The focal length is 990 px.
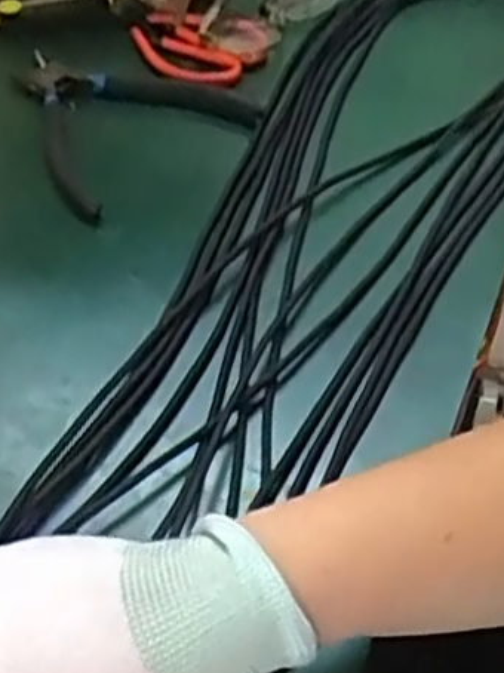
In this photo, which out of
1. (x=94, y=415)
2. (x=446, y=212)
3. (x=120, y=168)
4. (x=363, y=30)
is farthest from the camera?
(x=363, y=30)

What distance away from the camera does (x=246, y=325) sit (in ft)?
1.61

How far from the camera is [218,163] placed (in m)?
0.60

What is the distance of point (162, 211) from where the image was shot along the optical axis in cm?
56.0

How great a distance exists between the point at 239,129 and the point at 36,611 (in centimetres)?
38.7

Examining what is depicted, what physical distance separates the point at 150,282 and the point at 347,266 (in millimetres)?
102

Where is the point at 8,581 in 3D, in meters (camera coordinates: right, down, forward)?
(-0.076, 0.076, 0.312)

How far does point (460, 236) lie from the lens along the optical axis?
20.61 inches

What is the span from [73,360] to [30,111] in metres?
0.20

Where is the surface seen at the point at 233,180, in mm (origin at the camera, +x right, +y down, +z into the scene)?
(-9, -85, 576)

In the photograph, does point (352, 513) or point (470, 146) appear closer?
point (352, 513)

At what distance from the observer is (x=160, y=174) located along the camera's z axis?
1.924 ft

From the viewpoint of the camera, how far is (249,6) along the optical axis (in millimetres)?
713

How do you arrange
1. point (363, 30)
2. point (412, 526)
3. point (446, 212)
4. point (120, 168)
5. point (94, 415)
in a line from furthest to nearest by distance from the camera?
point (363, 30) → point (120, 168) → point (446, 212) → point (94, 415) → point (412, 526)

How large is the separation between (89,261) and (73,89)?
0.14 m

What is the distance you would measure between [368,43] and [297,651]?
48.4 cm

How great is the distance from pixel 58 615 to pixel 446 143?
1.275 feet

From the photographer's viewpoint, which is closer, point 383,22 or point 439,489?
point 439,489

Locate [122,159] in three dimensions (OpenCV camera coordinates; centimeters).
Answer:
(-7.1, -9.7, 59.0)

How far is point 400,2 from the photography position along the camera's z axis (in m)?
0.70

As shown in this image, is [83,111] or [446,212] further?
[83,111]

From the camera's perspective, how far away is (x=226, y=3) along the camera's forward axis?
2.222 feet

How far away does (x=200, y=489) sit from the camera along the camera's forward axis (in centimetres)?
43.1
